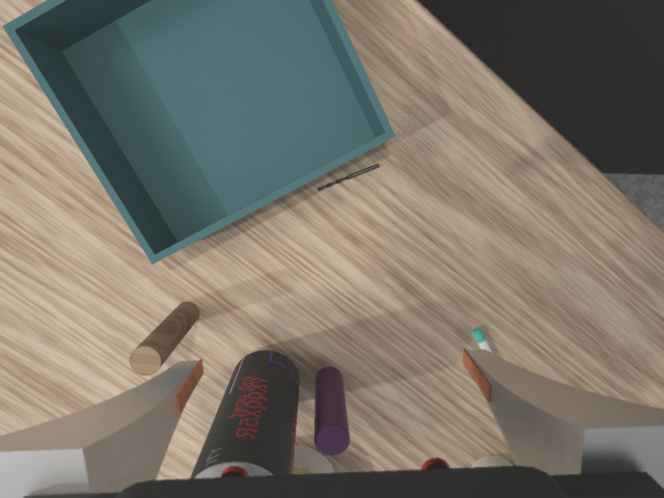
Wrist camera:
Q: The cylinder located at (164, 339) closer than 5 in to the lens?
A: No.
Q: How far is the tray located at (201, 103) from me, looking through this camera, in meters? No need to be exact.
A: 0.29 m.
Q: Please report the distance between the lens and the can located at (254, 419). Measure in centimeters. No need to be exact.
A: 23 cm.
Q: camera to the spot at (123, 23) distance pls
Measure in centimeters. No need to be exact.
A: 28 cm.
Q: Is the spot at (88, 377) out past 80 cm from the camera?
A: No.
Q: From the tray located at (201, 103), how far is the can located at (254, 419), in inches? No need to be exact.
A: 8 in.
